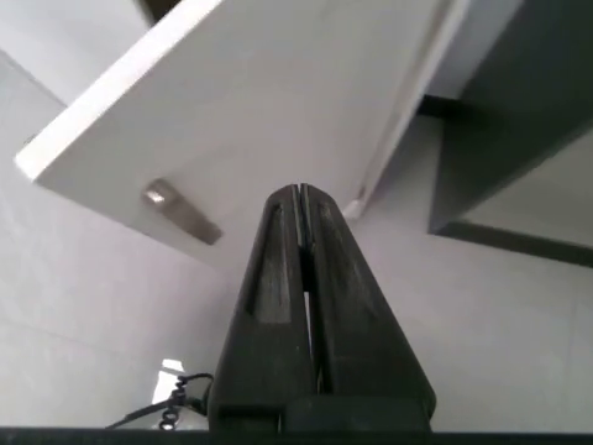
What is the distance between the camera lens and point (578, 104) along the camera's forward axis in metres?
0.44

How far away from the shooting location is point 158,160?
17.9 centimetres

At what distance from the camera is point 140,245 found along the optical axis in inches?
41.23

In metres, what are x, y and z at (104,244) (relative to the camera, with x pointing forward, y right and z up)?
(1.051, -0.512, -0.057)

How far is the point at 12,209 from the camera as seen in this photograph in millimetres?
1079

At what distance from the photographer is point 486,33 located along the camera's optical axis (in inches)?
30.83

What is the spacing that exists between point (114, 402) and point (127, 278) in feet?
1.01

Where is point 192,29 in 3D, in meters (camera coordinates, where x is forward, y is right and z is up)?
(0.140, -0.037, 0.068)

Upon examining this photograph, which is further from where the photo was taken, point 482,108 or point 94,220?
point 94,220

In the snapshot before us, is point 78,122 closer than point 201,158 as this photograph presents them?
Yes

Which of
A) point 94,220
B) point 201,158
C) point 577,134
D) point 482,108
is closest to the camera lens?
point 201,158

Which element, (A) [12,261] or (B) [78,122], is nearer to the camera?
(B) [78,122]

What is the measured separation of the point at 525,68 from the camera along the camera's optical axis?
1.988 ft

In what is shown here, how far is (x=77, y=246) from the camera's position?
1.05 meters

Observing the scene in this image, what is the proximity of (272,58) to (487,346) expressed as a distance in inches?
37.32

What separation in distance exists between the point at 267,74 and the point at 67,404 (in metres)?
1.11

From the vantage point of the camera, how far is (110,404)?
38.93 inches

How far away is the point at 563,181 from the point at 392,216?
1.522ft

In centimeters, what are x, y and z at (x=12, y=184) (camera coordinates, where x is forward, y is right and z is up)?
(108.9, -79.8, 10.6)

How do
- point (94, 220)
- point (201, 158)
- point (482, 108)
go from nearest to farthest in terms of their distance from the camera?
point (201, 158), point (482, 108), point (94, 220)

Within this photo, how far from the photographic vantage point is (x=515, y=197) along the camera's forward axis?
655 mm

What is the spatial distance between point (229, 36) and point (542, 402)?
1.06 m

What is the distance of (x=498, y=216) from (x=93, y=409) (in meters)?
1.03
